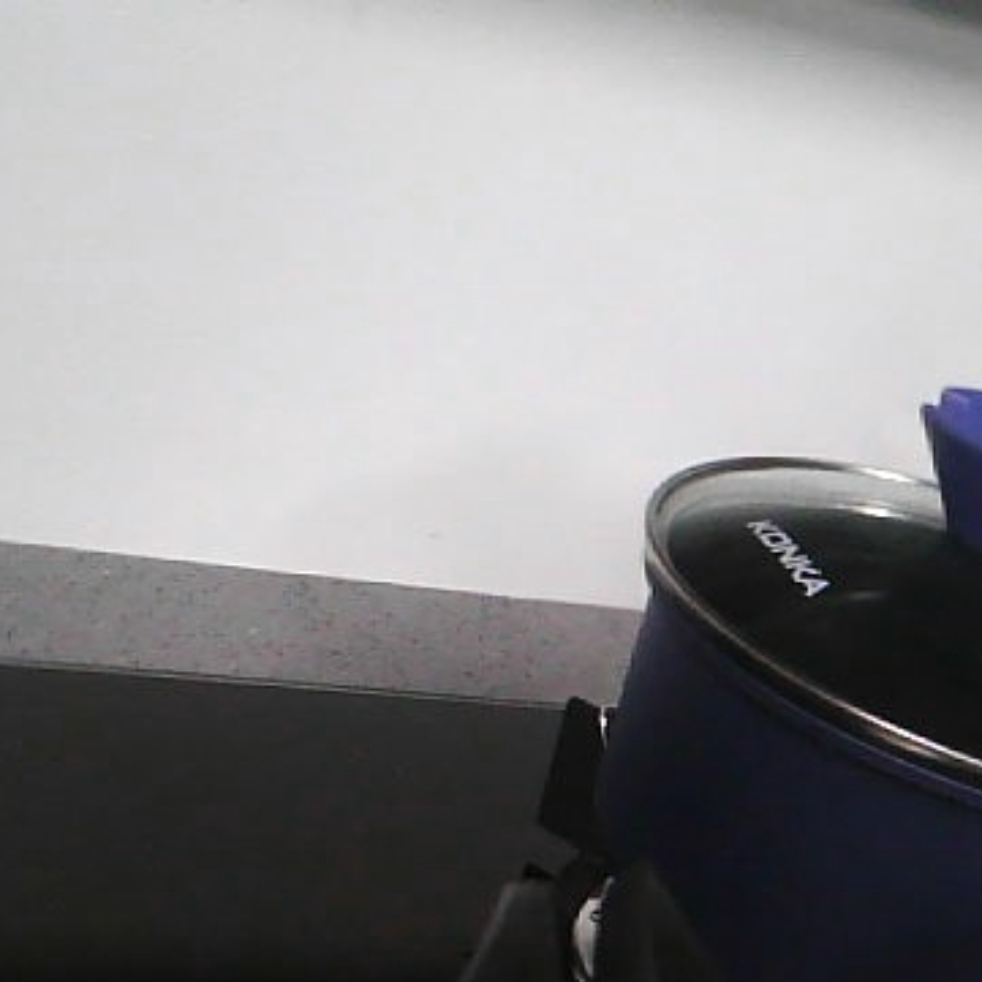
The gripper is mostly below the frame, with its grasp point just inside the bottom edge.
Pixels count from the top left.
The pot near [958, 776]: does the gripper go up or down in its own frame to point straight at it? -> Down.
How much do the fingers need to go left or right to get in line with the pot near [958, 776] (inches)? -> Right 2.9 inches.
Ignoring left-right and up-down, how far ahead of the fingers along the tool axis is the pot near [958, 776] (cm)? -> 13.2 centimeters.
